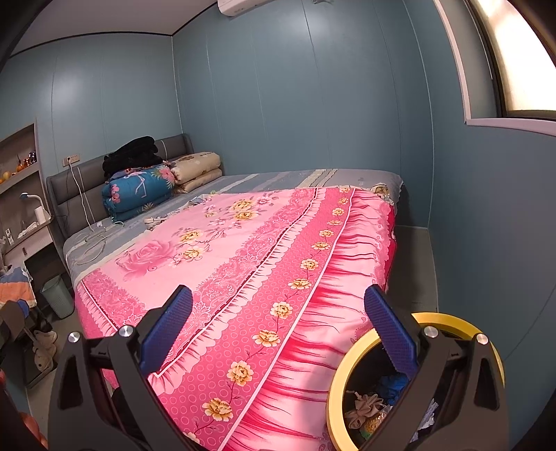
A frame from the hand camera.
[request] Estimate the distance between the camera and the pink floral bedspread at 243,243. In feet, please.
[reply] 2.5 ft
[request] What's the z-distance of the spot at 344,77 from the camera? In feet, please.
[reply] 4.3 ft
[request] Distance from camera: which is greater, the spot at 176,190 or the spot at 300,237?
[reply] The spot at 176,190
